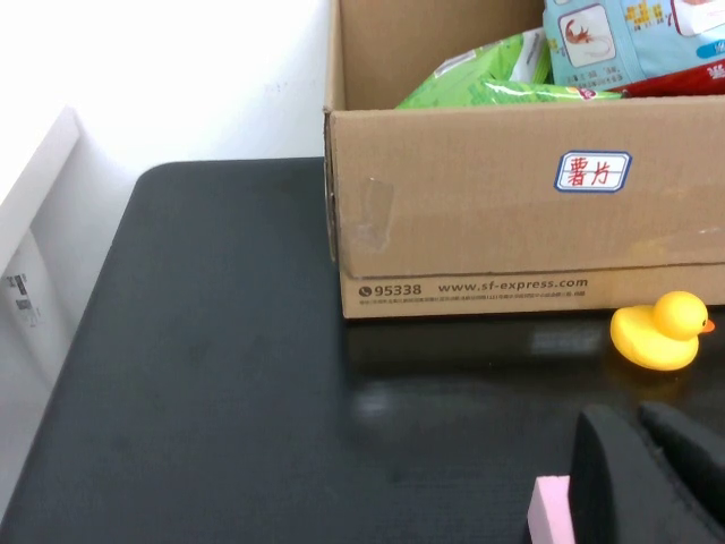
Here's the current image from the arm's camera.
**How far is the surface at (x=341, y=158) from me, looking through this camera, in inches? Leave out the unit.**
13.7

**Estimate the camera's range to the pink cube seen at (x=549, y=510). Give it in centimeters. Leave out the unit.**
28.8

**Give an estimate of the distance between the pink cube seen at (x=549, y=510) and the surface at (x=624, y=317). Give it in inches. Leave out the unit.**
6.7

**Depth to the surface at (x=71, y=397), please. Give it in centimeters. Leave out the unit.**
38.7

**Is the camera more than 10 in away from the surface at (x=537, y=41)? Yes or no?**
Yes.

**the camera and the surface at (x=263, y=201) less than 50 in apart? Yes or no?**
Yes.

